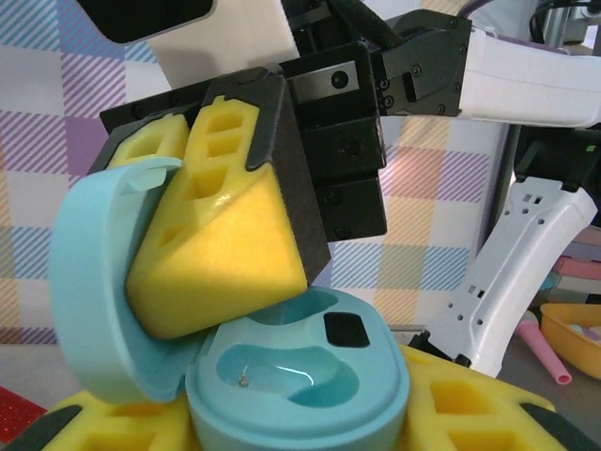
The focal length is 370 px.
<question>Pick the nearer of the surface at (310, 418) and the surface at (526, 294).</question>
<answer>The surface at (310, 418)</answer>
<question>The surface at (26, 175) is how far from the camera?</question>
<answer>0.560 metres</answer>
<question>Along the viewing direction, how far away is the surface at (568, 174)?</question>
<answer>0.339 metres</answer>
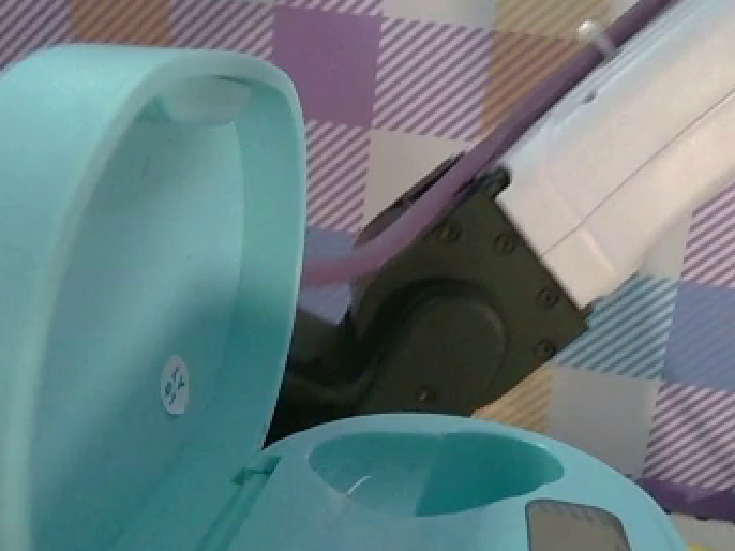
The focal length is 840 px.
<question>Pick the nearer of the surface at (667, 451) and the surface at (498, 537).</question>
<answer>The surface at (498, 537)</answer>
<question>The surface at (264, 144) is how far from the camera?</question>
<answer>0.105 metres</answer>
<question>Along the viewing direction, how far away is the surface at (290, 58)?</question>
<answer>0.687 metres</answer>
